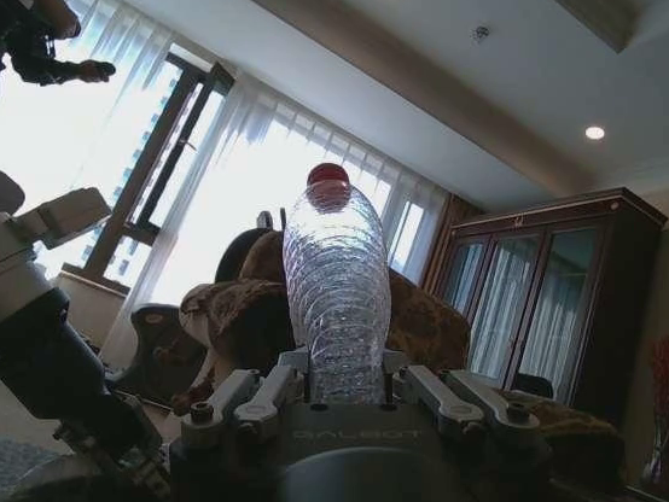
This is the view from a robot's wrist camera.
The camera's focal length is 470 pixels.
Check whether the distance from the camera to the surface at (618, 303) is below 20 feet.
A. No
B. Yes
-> B
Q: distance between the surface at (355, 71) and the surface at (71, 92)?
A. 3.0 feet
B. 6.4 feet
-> B
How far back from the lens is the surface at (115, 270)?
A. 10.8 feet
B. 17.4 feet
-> A
